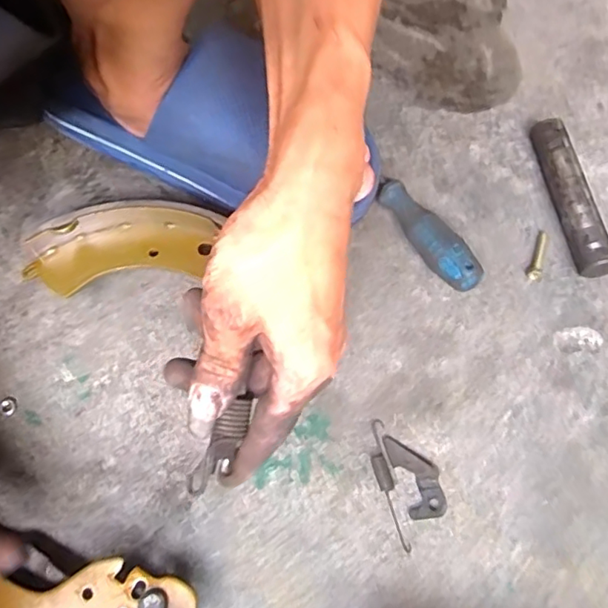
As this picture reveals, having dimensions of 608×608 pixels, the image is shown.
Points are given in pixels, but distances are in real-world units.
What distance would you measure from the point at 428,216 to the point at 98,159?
0.261 metres

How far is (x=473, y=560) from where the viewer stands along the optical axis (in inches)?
12.78

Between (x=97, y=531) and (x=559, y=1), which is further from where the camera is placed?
(x=559, y=1)

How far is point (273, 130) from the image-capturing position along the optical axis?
268 mm

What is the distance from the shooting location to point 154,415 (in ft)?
1.197

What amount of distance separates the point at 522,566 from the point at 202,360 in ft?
0.727

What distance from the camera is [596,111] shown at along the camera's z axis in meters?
0.457

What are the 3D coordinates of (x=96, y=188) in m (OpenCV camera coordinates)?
(-0.161, -0.089, 0.435)

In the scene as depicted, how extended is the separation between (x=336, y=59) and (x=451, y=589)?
28.8cm

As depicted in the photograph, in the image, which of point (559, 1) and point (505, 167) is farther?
point (559, 1)

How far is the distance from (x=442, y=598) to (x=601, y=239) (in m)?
0.254

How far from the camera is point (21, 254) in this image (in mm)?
413

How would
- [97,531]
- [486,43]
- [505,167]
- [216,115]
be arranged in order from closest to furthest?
1. [97,531]
2. [216,115]
3. [505,167]
4. [486,43]

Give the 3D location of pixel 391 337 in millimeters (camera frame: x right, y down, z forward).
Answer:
(59, 23, 380)

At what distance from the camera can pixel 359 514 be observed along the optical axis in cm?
33.7

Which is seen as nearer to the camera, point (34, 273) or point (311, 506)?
point (311, 506)

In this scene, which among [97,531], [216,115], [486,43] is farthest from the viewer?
[486,43]

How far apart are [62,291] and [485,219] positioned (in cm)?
30.4

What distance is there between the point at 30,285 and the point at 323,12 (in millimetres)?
279

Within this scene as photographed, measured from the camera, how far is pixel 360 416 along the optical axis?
1.178 ft

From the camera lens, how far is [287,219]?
23.8cm

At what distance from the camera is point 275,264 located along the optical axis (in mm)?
239

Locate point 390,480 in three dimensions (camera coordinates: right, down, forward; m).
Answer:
(0.052, 0.107, 0.338)
